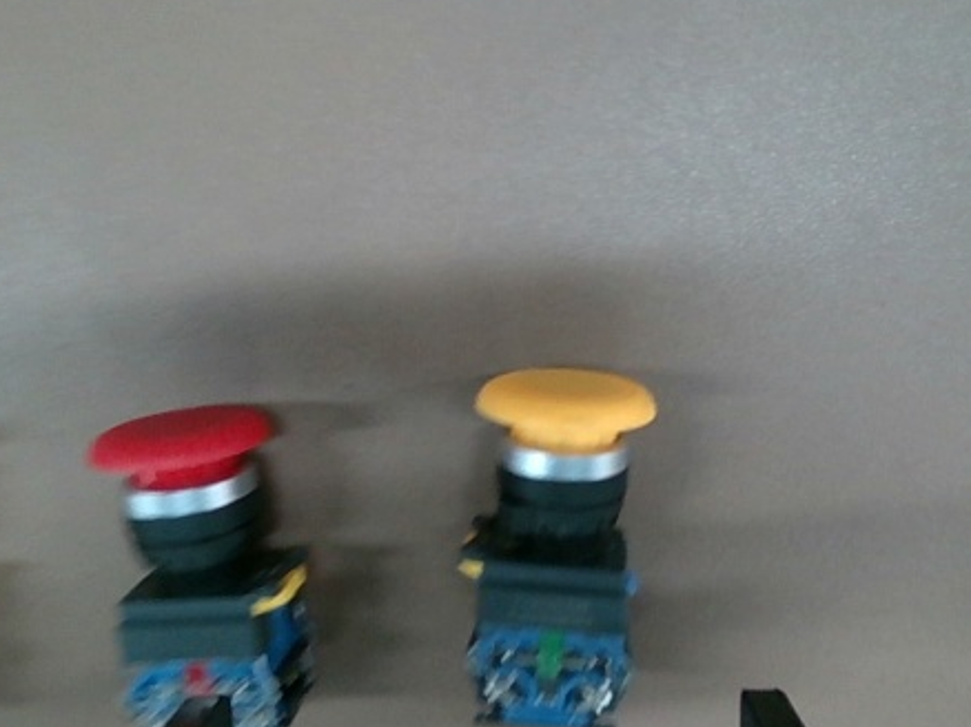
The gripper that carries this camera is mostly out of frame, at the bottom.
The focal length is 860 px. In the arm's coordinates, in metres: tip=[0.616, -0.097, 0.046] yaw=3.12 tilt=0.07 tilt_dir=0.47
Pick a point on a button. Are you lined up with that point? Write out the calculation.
Button: pixel (561, 526)
Spot straight below the gripper: (502, 643)
Gap right in the picture: about 0.013 m
Gap up in the picture: about 0.026 m
Picture right, in the arm's axes = (cos(yaw), sin(yaw)) = (cos(3.12), sin(3.12)) = (-1.000, 0.022)
Picture up, in the arm's axes = (-sin(yaw), cos(yaw)) = (-0.022, -1.000)
Move = gap right * picture right + gap up * picture up = 0.013 * (-1.000, 0.022) + 0.026 * (-0.022, -1.000) = (-0.014, -0.026) m
New position = tip + move = (0.616, -0.097) + (-0.014, -0.026) = (0.602, -0.123) m
Distance to move = sqrt((-0.014)^2 + (-0.026)^2) = 0.030 m
Lined up (within 0.02 m)? 0.030 >= 0.02, so no
